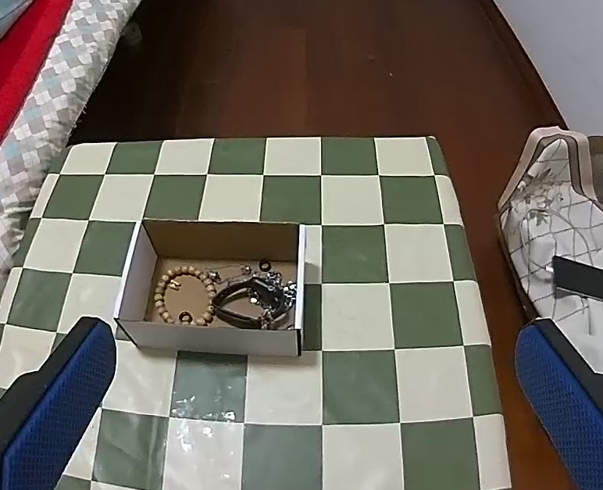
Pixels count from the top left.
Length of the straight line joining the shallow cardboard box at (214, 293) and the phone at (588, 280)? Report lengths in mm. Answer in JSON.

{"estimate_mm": 664}

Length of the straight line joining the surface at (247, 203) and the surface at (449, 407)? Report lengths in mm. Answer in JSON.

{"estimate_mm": 333}

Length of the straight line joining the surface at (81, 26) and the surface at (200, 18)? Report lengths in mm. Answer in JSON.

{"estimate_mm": 895}

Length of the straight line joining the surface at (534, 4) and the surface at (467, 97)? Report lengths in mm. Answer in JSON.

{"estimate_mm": 391}

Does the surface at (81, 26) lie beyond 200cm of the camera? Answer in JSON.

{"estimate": false}

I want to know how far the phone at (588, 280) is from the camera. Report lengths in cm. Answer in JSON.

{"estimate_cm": 76.8}

